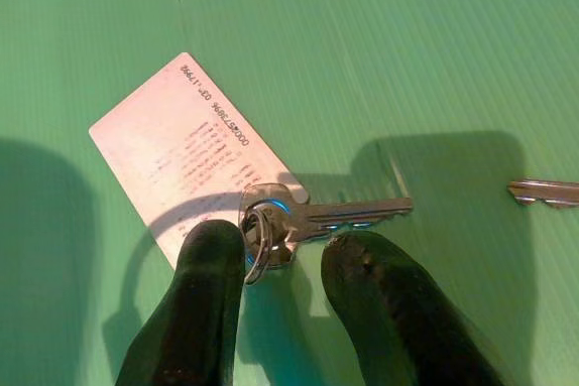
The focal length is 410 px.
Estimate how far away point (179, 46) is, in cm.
15.5
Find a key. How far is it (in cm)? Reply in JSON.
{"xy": [295, 222], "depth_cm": 12.2}
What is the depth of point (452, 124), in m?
0.126
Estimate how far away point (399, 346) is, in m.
0.066
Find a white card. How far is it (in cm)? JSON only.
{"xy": [183, 153], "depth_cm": 14.1}
